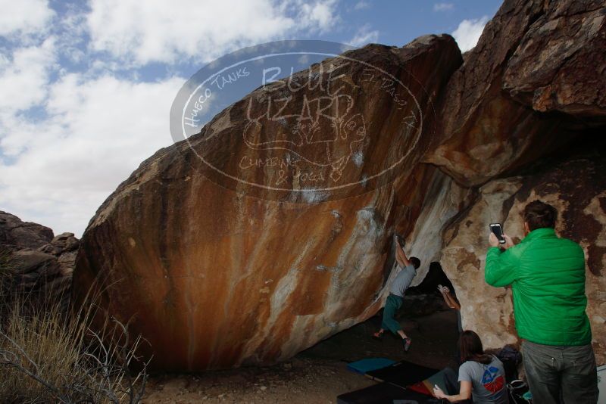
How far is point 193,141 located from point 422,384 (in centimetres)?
281

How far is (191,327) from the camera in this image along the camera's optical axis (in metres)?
3.68

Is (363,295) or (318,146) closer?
(318,146)

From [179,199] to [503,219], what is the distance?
9.06 ft

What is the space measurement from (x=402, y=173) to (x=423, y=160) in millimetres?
236

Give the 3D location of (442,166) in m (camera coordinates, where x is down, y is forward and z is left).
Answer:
(-0.33, 3.94, -1.30)

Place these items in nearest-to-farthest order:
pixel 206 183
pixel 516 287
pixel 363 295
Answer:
pixel 516 287, pixel 206 183, pixel 363 295

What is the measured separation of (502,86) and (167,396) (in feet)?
12.2

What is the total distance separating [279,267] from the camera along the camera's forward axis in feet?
12.1

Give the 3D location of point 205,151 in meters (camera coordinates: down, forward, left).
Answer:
(-0.41, 3.39, 0.79)

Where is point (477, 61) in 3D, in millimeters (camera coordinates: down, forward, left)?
(-1196, 3576, -1487)

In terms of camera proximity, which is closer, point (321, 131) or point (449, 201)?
point (321, 131)

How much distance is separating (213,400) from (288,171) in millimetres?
2037

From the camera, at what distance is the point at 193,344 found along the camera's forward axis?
3.76 meters

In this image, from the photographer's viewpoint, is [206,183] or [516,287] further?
[206,183]

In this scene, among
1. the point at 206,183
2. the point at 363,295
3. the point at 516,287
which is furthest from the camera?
the point at 363,295

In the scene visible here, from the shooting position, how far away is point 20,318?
3.17 meters

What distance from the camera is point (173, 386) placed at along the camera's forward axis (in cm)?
370

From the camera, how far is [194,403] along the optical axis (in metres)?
3.47

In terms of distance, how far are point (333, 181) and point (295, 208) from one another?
401mm

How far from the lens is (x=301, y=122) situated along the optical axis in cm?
350

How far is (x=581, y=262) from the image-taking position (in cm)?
206

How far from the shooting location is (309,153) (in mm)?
3525
